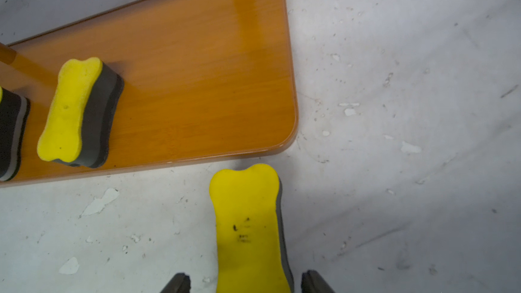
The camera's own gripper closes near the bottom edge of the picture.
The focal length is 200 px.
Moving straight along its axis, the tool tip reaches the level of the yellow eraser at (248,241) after 1.3 centimeters.
